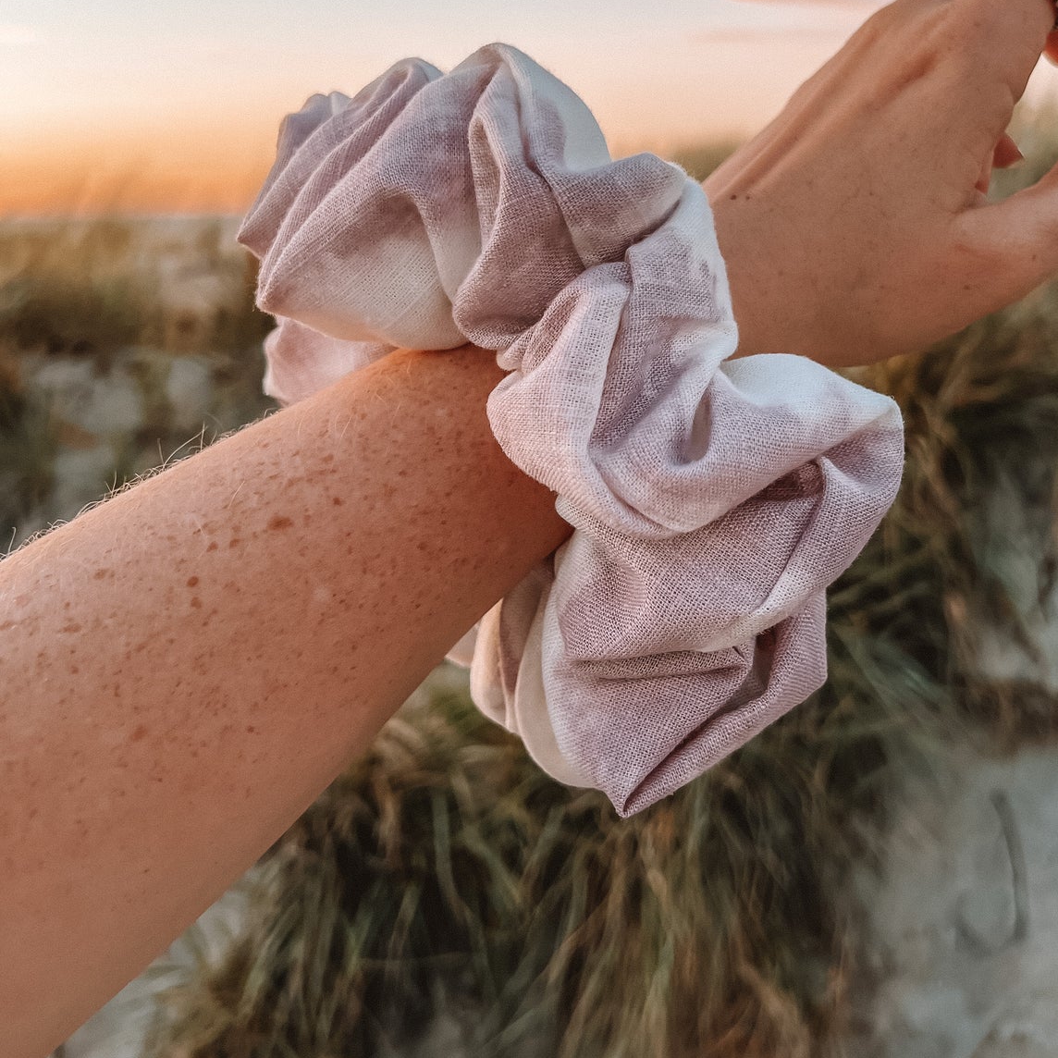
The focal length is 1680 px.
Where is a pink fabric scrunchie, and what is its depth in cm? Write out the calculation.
Location: (583, 403)
Edge pixels: (380, 77), (781, 713)
Apparent size = √((781 − 380)² + (713 − 77)²) = 752 px
True size ≈ 15.0 cm
Distance = focal length × true size ÷ apparent size = 1680 × 15.0 ÷ 752 = 33.5 cm
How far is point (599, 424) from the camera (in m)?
0.319
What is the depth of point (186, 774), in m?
0.323
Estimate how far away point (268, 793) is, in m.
0.333
